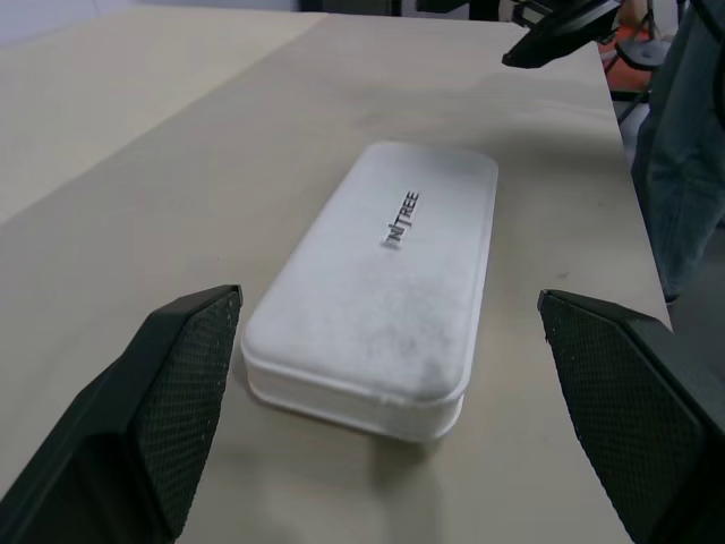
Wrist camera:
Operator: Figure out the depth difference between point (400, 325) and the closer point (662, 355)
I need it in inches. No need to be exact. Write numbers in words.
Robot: four inches
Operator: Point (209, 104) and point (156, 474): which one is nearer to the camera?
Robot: point (156, 474)
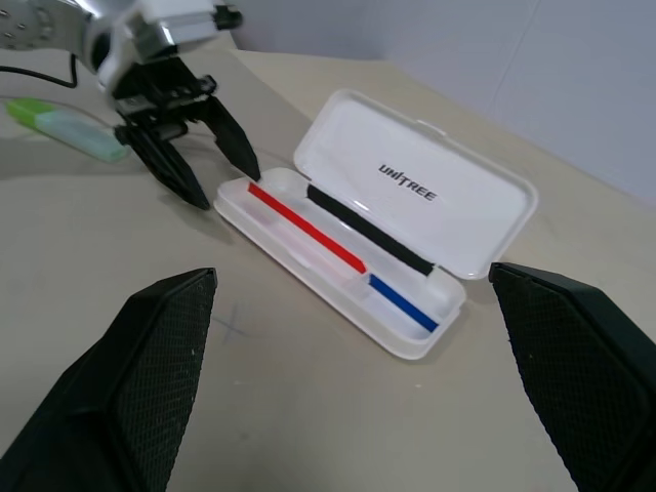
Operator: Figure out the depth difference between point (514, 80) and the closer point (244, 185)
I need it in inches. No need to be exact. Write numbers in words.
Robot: fourteen inches
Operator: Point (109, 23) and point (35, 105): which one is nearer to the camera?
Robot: point (109, 23)
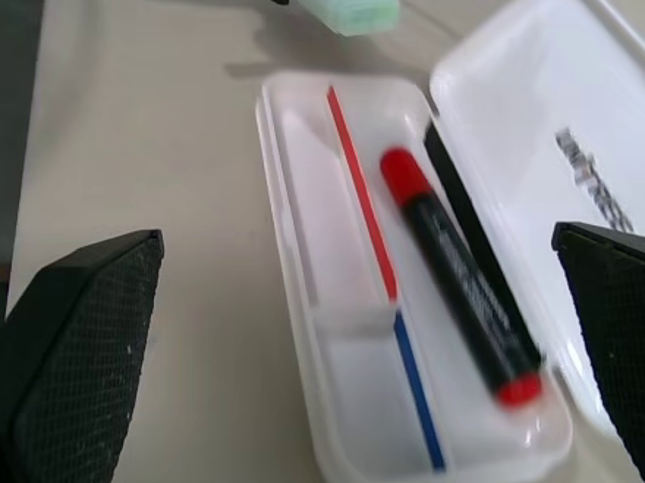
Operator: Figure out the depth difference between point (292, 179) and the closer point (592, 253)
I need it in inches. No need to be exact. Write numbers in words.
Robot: seven inches
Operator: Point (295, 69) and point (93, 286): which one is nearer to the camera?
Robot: point (93, 286)
